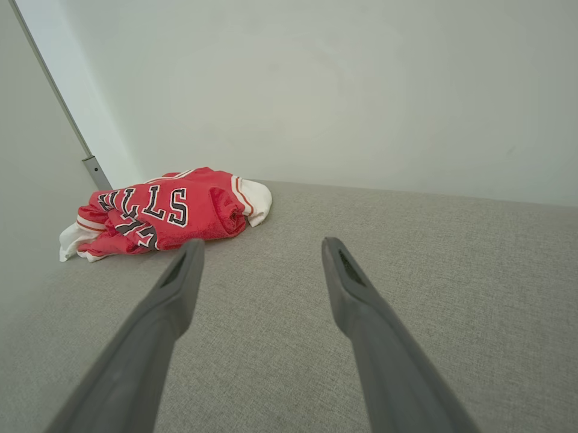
How do the spot at (173, 149) and the garment at (165, 214) compare, which is closer to the camera? Reply in plain English.
Of the spot at (173, 149) and the garment at (165, 214), the lower depth value goes to the garment at (165, 214).

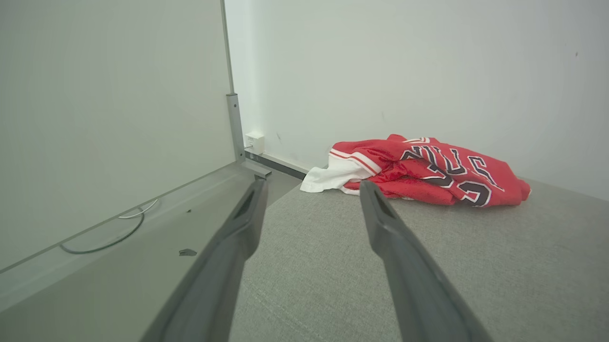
How do the spot at (67, 229) and the garment at (427, 171) compare, which is closer to the camera? Reply in plain English.
Of the spot at (67, 229) and the garment at (427, 171), the lower depth value goes to the garment at (427, 171).

